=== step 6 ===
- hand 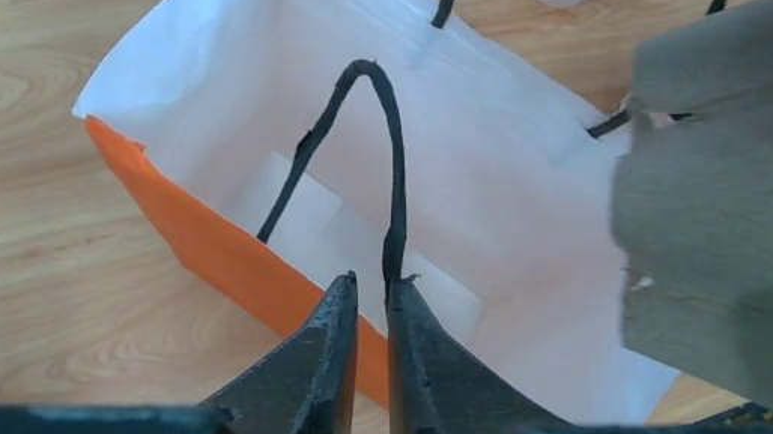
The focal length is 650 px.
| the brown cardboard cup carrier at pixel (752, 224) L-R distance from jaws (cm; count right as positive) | 6.6 |
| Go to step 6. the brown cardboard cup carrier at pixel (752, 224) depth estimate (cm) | 11.2 |
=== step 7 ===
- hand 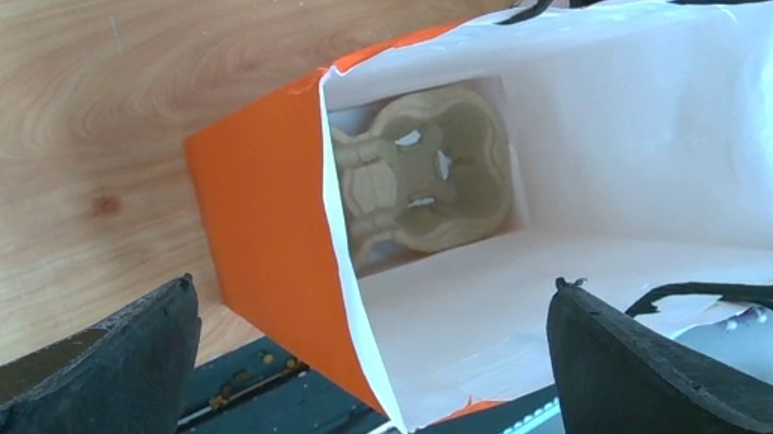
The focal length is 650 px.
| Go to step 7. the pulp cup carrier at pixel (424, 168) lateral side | right |
